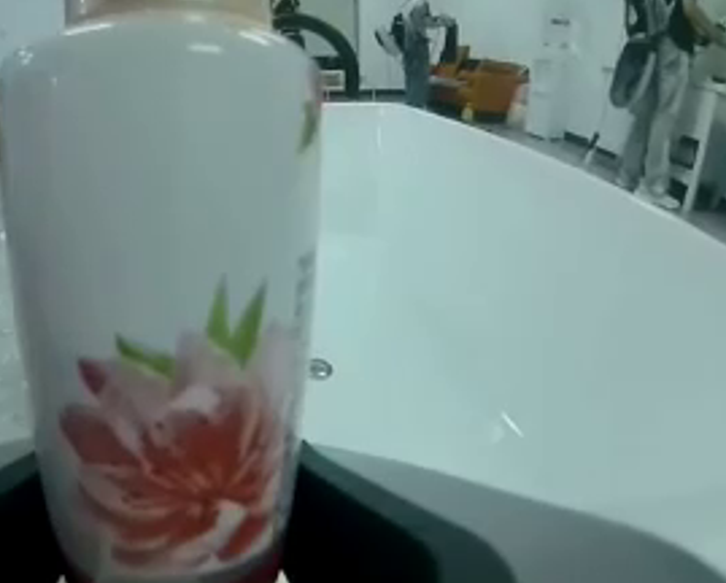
Prompt: I want to know how far the surface at (9, 17) is from the camera.
Response: 3.60 m

Prompt: Is distance camera to the surface at (384, 9) smaller than 10 m? True or false?
Response: true

Prompt: What depth would a depth sensor at the camera report for the surface at (325, 406)?
Response: 0.83 m

Prompt: How far does the surface at (406, 257) lie from the point of view of this shot?
Response: 1.26 m

Prompt: Which of the surface at (368, 214) and the surface at (549, 71) is at the greater distance from the camera?
Response: the surface at (549, 71)

Prompt: What depth does the camera see the surface at (400, 252) at?
Response: 1.29 m

Prompt: How far is it from the surface at (9, 17) over to the surface at (549, 71)?
Response: 7.05 m

